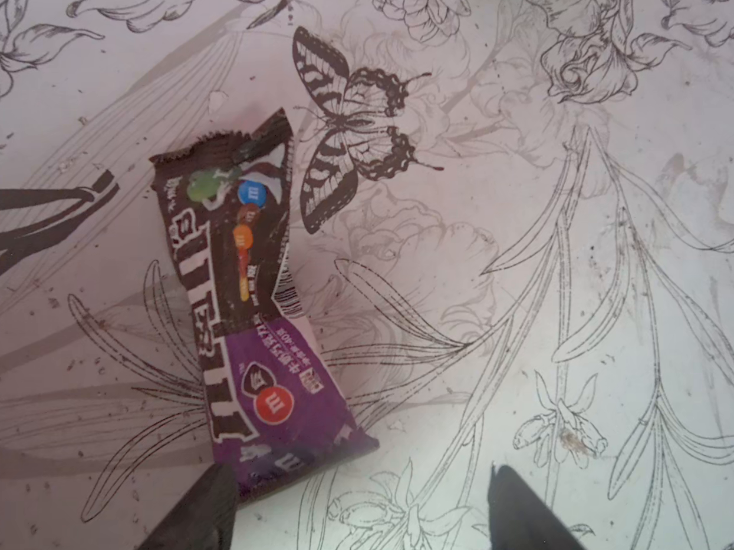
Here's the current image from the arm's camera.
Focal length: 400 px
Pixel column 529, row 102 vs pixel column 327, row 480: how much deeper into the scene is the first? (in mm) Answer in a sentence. Along the optical axis, pixel column 529, row 102 is offset behind pixel column 327, row 480 by 44 mm.
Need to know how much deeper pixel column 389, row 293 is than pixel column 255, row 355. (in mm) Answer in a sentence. Seen from the camera, pixel column 389, row 293 lies further off than pixel column 255, row 355 by about 41 mm.
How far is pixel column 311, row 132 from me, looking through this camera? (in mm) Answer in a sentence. The z-distance from the camera to pixel column 311, row 132 is 169 mm.
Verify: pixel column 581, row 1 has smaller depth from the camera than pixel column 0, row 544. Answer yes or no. No.
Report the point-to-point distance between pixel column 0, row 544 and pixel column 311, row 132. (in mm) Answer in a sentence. From pixel column 0, row 544 to pixel column 311, row 132 it is 172 mm.
